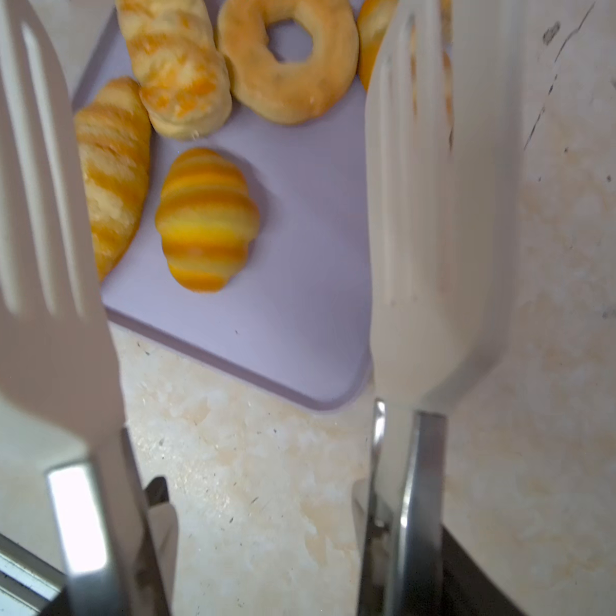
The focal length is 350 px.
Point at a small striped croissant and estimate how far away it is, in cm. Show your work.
Pixel: (207, 219)
Edge pixels: (178, 282), (231, 161)
Size in pixels = √((231 - 178)² + (282 - 161)²) = 132 px
Actual size ≈ 8.4 cm
Depth = focal length · actual size / size in pixels = 350 · 8.4 / 132 = 22.3 cm
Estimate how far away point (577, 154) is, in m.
0.299
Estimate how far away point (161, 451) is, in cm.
25.2
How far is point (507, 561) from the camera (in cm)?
28.2
